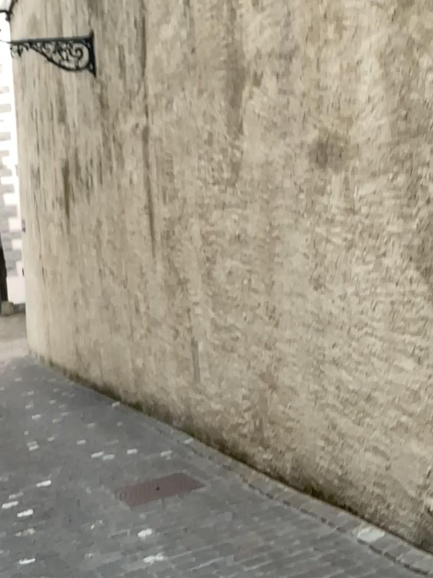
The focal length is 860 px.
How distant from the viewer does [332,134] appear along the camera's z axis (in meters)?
3.83

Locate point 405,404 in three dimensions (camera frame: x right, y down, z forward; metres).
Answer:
(0.75, 0.46, 3.51)

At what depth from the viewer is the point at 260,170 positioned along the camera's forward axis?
464 cm

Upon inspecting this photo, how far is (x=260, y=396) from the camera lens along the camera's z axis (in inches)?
198

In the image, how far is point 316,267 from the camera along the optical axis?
4136mm

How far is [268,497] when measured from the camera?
187 inches

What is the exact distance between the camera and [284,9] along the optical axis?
13.7 feet

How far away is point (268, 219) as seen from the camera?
15.1ft

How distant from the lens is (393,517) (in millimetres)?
3670

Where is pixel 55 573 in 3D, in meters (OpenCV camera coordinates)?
(-0.73, 1.27, 3.97)

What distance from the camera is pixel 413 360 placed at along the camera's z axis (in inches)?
134

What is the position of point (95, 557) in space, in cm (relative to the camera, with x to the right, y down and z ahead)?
(-56, 124, 409)
